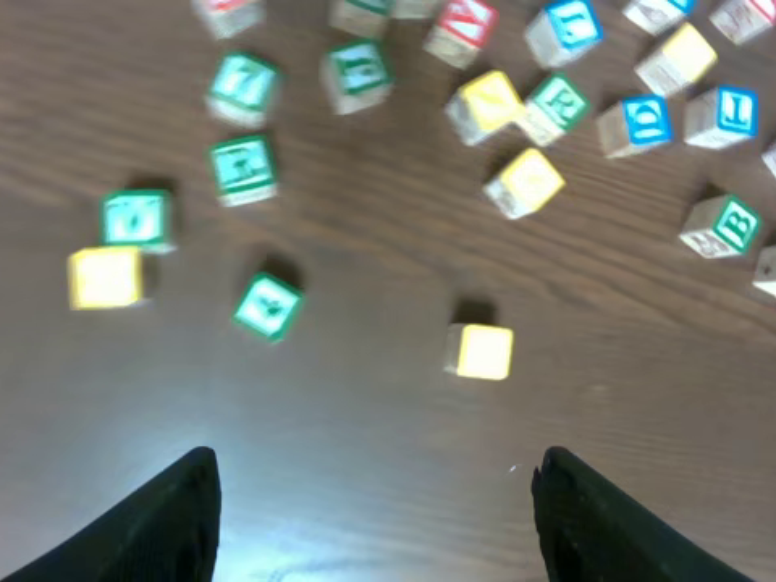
the green-framed cube at (270,304)_width:
3.0 centimetres
the yellow-faced cube at (105,274) distance from lens:
27.9 centimetres
